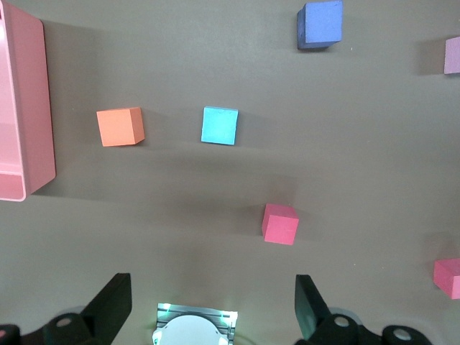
- From the wrist camera view, how far is the blue cube @ [320, 18] from the fingertips, in cm?
- 44.6 centimetres
